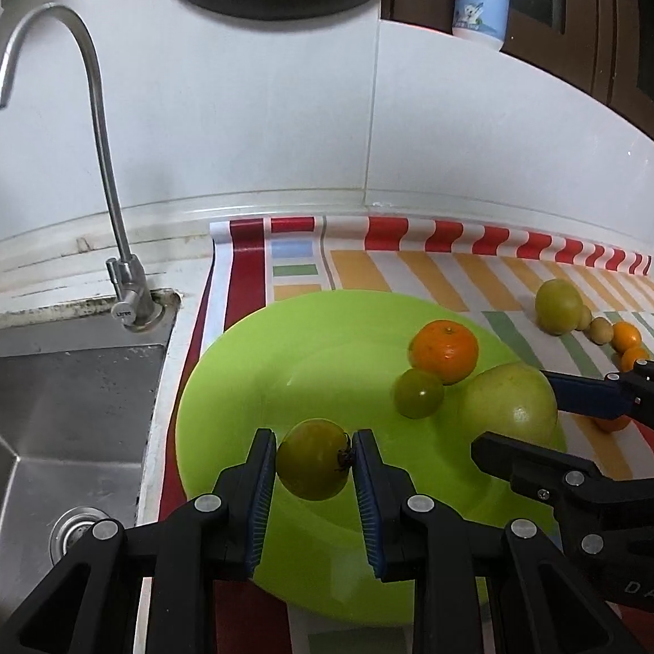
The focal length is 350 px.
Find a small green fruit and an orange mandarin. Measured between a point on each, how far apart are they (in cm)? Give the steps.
Small green fruit: at (417, 394), depth: about 17.7 cm
Orange mandarin: at (444, 350), depth: about 19.3 cm
Gap across the image: about 3.2 cm
Depth gap = 19.3 - 17.7 = 1.6 cm
Total distance = sqrt(gap across the image^2 + depth gap^2) = sqrt(3.2^2 + 1.6^2) = 3.6 cm
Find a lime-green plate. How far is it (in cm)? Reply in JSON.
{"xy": [228, 397], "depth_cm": 18.2}
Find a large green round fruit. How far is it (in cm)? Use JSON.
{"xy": [509, 405], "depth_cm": 12.9}
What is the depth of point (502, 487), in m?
0.15
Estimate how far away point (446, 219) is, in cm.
33.5
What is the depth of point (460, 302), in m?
0.29
